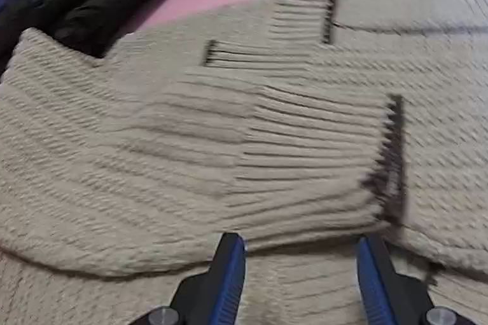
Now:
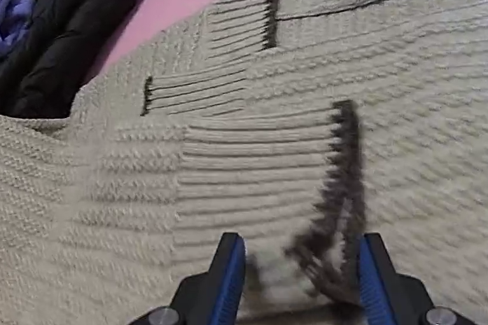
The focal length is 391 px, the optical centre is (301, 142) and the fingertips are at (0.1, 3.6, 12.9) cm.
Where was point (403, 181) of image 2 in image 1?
[434, 162]
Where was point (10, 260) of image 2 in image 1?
[27, 172]
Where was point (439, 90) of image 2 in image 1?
[466, 105]
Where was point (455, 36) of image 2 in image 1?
[482, 71]
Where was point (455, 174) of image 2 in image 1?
[473, 164]
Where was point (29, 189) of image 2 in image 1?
[62, 111]
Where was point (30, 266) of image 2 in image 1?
[49, 182]
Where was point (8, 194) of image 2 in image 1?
[38, 109]
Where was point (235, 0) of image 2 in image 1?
out of view
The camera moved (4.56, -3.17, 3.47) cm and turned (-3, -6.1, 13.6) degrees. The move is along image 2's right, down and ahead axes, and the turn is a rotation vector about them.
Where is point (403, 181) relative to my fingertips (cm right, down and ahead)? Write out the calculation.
In image 1: (434, 162)
Lens distortion: small
With the camera's turn undone = (434, 162) rotated by (3, 6.1, -13.6) degrees = (481, 104)
Shift in x = 481 - 403 = 78 px
Pixels from centre = 481 - 301 = 180 px
Depth = (focal length * move right - pixels from centre * move ahead) / shift = (391 * 4.56 - 180 * 3.47) / 78 = (1782.96 - 624.6) / 78 = 1158.36 / 78 = 14.9 cm
Right of the camera = (x - centre x) * depth / focal length = (403 - 301) * 14.9 / 391 = 3.9 cm
Down from the camera = (y - centre y) * depth / focal length = (181 - 142) * 14.9 / 391 = 1.5 cm
Offset = (right, down, depth) - fingertips = (3.9, 1.5, 14.9) - (0.1, 3.6, 12.9) = (3.8, -2.1, 2.0) cm
Would closing now pinch that exact spot? no
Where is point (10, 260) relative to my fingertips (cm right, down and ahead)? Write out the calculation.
In image 1: (27, 172)
Lens distortion: too large to triangulate
Estimated depth ≈ 21.7 cm
Right of the camera ≈ -21.3 cm
Down from the camera ≈ 8.6 cm
Offset = (right, down, depth) - fingertips = (-21.3, 8.6, 21.7) - (0.1, 3.6, 12.9) = (-21.4, 5.0, 8.8) cm
Would closing now pinch that exact spot? no
